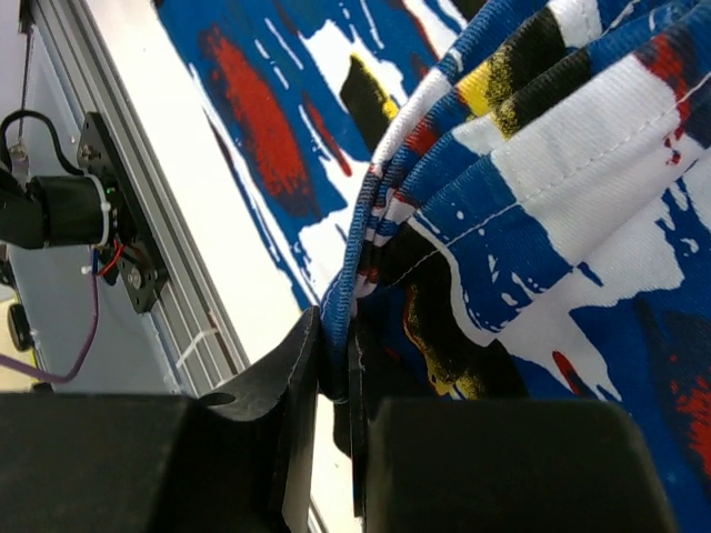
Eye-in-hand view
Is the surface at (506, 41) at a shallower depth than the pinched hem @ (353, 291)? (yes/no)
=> yes
